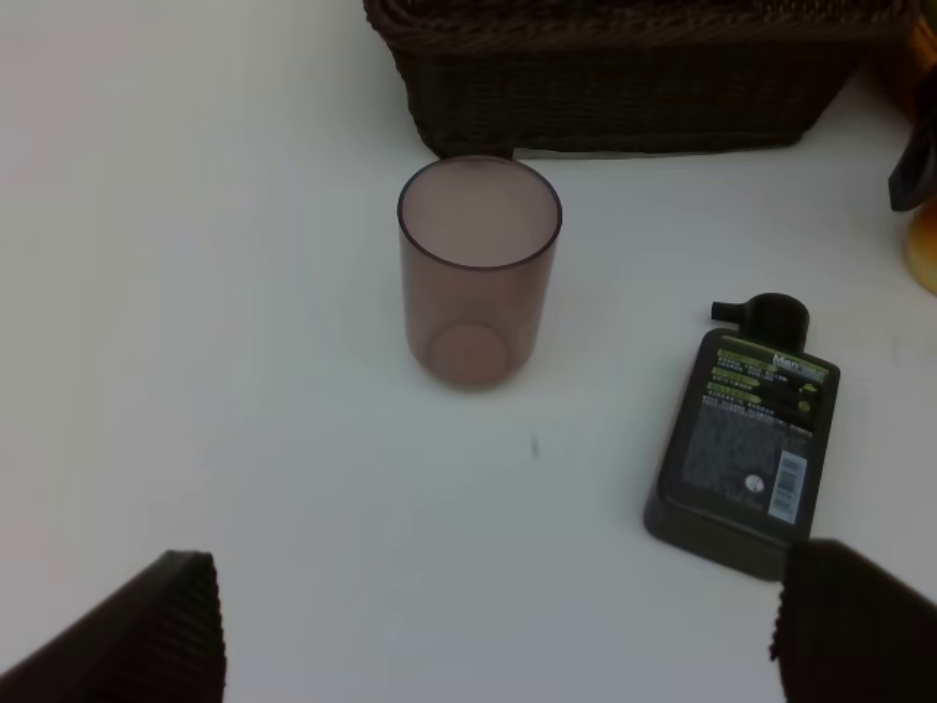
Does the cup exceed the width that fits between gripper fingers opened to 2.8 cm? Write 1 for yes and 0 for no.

1

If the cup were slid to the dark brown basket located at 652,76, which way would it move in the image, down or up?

Up

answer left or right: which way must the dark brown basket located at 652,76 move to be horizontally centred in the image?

Left

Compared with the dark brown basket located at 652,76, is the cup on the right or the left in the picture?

Left

